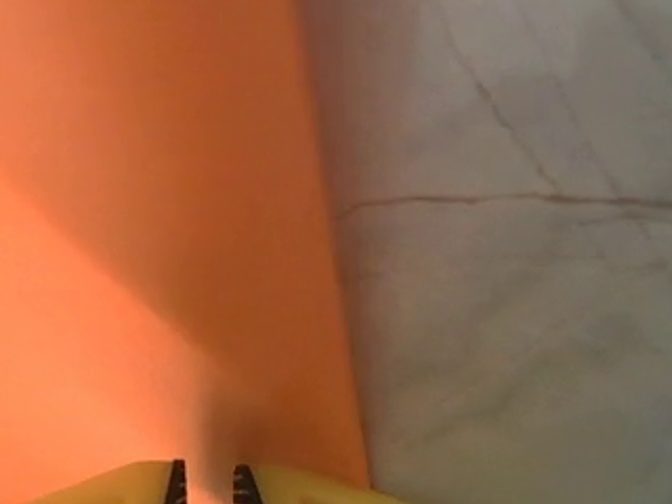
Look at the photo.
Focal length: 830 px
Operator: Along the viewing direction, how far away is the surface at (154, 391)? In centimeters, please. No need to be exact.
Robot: Roughly 10 centimeters
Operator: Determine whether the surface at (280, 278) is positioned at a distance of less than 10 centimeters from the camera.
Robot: Yes
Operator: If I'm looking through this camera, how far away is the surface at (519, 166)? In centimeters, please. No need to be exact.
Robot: Roughly 6 centimeters
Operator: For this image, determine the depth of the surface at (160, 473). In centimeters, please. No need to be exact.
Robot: Roughly 8 centimeters
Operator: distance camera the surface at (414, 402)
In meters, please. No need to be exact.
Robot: Roughly 0.08 meters
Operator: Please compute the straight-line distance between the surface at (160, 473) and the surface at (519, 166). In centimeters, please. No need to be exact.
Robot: Roughly 5 centimeters
